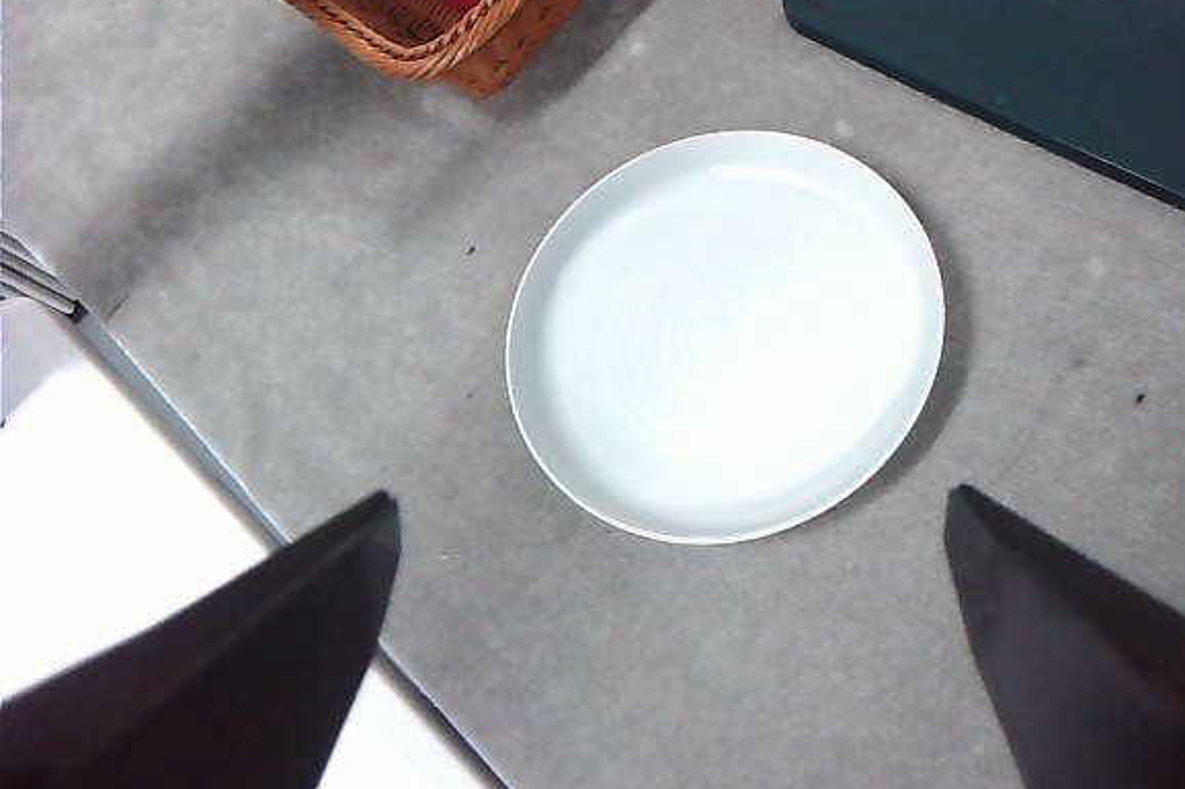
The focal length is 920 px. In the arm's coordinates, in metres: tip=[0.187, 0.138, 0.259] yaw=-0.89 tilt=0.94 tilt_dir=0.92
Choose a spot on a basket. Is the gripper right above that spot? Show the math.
Basket: pixel (513, 3)
Going straight down, the gripper lands at: (884, 718)
Gap right in the image ≈ -0.130 m
Gap up in the image ≈ 0.306 m
Image right, in the arm's axes = (cos(yaw), sin(yaw)) = (cos(-0.89), sin(-0.89)) = (0.629, -0.777)
Image up, in the arm's axes = (-sin(yaw), cos(yaw)) = (0.777, 0.629)
Move = gap right × image right + gap up × image up = -0.130 × (0.629, -0.777) + 0.306 × (0.777, 0.629) = (0.156, 0.293) m
New position = tip + move = (0.187, 0.138) + (0.156, 0.293) = (0.343, 0.431) m
Distance to move = √(0.156² + 0.293²) = 0.332 m
Lined up (within 0.02 m)? 0.332 ≥ 0.02, so no
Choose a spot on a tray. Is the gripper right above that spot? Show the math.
Tray: pixel (1087, 3)
Going straight down, the gripper lands at: (884, 718)
Gap right in the image ≈ 0.124 m
Gap up in the image ≈ 0.286 m
Image right, in the arm's axes = (cos(yaw), sin(yaw)) = (cos(-0.89), sin(-0.89)) = (0.629, -0.777)
Image up, in the arm's axes = (-sin(yaw), cos(yaw)) = (0.777, 0.629)
Move = gap right × image right + gap up × image up = 0.124 × (0.629, -0.777) + 0.286 × (0.777, 0.629) = (0.300, 0.084) m
New position = tip + move = (0.187, 0.138) + (0.300, 0.084) = (0.487, 0.222) m
Distance to move = √(0.300² + 0.084²) = 0.312 m
Lined up (within 0.02 m)? 0.312 ≥ 0.02, so no
